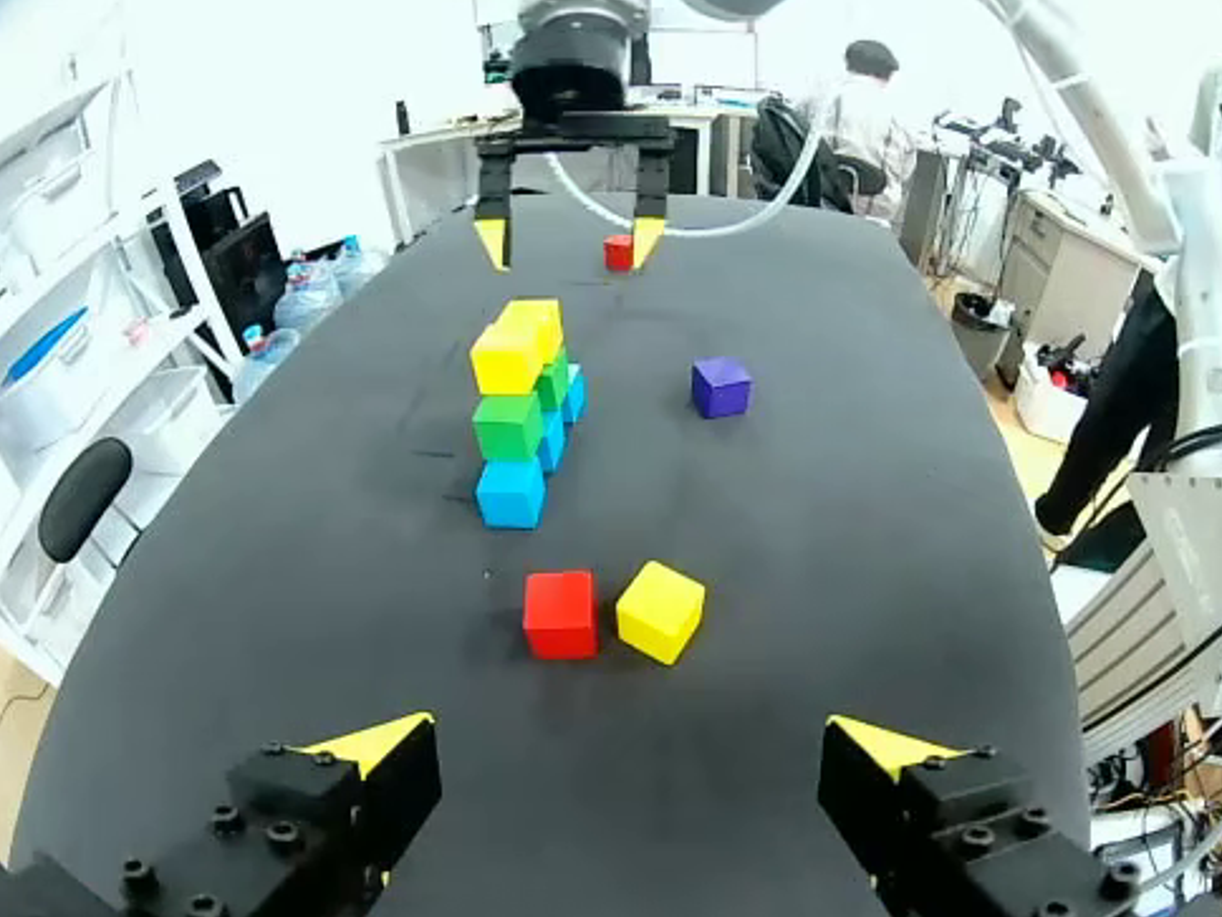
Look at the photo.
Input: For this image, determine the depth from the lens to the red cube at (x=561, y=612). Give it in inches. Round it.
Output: 9 in
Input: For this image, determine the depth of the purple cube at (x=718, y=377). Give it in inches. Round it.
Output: 14 in
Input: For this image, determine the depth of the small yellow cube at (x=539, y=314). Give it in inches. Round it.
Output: 11 in
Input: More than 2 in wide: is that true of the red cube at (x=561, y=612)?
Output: no
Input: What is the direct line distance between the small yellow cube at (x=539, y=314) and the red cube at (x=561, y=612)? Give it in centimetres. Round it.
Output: 17 cm
